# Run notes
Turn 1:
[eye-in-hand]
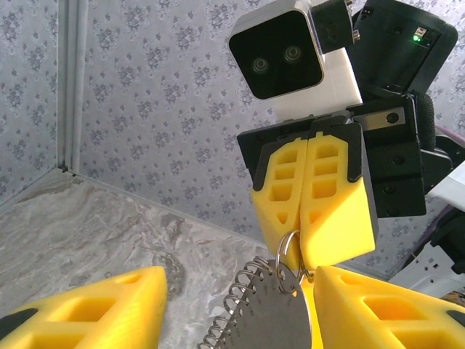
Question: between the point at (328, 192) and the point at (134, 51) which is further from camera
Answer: the point at (134, 51)

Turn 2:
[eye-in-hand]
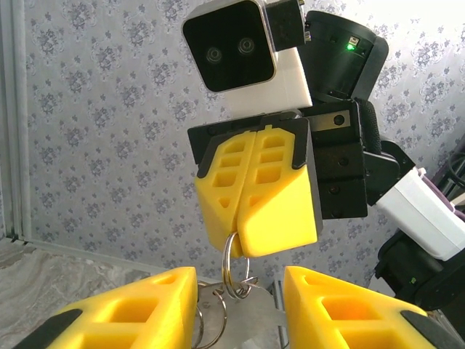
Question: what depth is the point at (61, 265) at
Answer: approx. 0.688m

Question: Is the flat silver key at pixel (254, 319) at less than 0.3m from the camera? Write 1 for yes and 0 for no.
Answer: 0

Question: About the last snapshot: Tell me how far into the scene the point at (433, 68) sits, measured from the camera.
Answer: approx. 0.599m

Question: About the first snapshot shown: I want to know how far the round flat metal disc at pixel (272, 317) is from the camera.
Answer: approx. 0.115m

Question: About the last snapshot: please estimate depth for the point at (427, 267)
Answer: approx. 0.378m

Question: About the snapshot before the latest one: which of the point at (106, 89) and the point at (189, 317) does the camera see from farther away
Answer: the point at (106, 89)

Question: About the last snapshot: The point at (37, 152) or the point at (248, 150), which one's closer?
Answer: the point at (248, 150)

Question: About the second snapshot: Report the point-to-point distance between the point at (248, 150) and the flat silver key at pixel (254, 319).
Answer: approx. 0.689m

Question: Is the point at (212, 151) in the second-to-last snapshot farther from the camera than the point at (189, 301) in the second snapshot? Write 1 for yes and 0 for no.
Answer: 1

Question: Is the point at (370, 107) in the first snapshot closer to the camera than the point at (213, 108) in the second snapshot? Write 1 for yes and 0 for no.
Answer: 1

